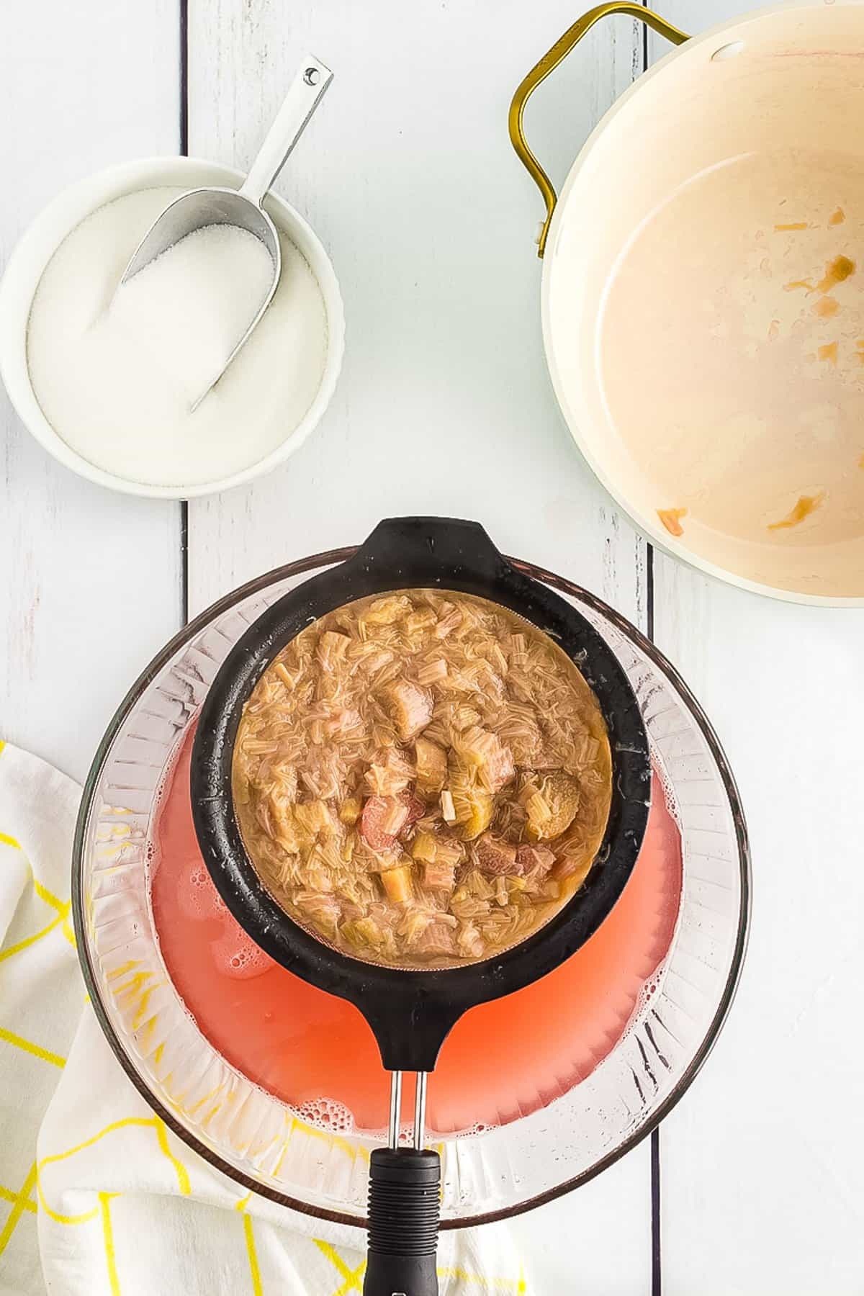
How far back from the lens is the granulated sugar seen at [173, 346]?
The granulated sugar seen at [173, 346] is at a depth of 0.726 meters.
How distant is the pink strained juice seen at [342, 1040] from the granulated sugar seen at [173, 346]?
The distance separating the granulated sugar seen at [173, 346] and the pink strained juice seen at [342, 1040] is roughly 0.278 meters.
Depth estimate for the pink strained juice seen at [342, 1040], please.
The distance between the lens and the pink strained juice seen at [342, 1040] is 0.709 meters.
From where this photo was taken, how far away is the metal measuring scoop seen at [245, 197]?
In this image, the depth of the metal measuring scoop seen at [245, 197] is roughly 0.717 meters.
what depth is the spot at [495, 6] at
In camera coordinates, the spot at [495, 6] has a depth of 0.754 meters.
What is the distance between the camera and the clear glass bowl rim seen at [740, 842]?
From the look of it, the clear glass bowl rim seen at [740, 842] is 0.713 meters from the camera.
